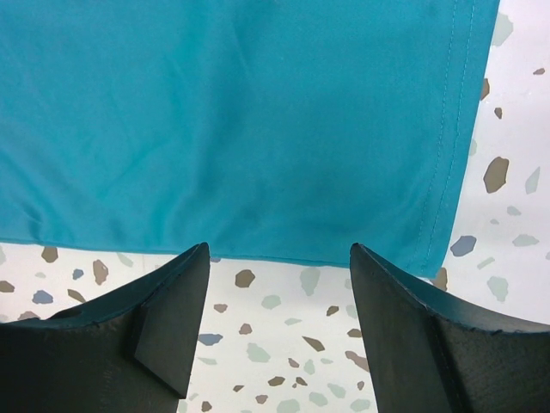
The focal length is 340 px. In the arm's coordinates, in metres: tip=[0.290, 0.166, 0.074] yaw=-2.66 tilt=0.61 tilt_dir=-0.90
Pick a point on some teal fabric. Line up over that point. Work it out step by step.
Teal fabric: pixel (289, 131)
Going straight down, the gripper lands at: (293, 213)
Gap right in the image ≈ -0.002 m
Gap up in the image ≈ 0.050 m
Image right, in the arm's axes = (cos(yaw), sin(yaw)) = (cos(-2.66), sin(-2.66)) = (-0.886, -0.463)
Image up, in the arm's axes = (-sin(yaw), cos(yaw)) = (0.463, -0.886)
Move = gap right × image right + gap up × image up = -0.002 × (-0.886, -0.463) + 0.050 × (0.463, -0.886) = (0.025, -0.043) m
Target = tip + move = (0.290, 0.166) + (0.025, -0.043) = (0.315, 0.123) m
Length of the move = √(0.025² + (-0.043)²) = 0.050 m
Lined up before moving (within 0.02 m)? 0.050 ≥ 0.02, so no
